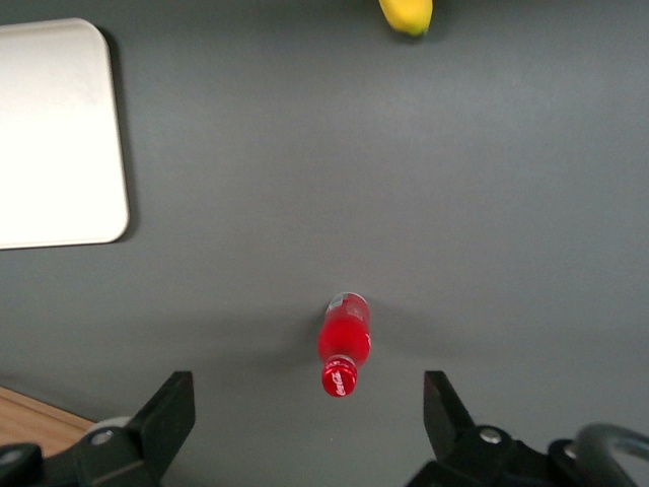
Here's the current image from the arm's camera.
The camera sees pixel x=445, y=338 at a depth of 48 centimetres.
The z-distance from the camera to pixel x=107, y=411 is 52 centimetres.
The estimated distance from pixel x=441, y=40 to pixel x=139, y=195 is 40 centimetres.
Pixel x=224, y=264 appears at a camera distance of 49 centimetres.
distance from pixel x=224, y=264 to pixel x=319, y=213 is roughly 14 centimetres
